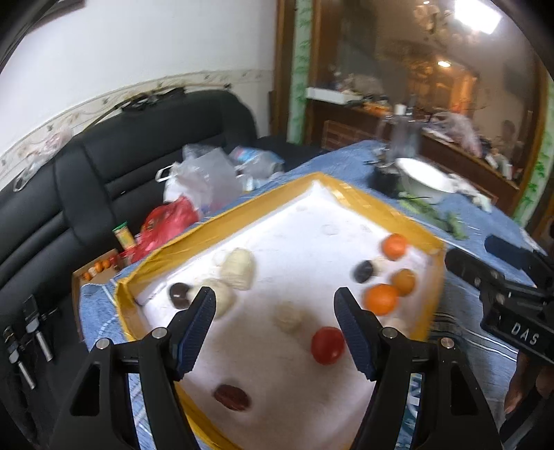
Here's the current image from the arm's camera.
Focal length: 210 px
**Question:** Please identify which of the point at [109, 285] and the dark red fruit at [232, 397] is nearest the camera.
**Answer:** The dark red fruit at [232, 397]

**Question:** The point at [193, 70] — depth? Measure in millimeters.
**Answer:** 837 millimetres

**Question:** Give the pixel coordinates of the yellow-rimmed tray.
**Answer:** [364, 200]

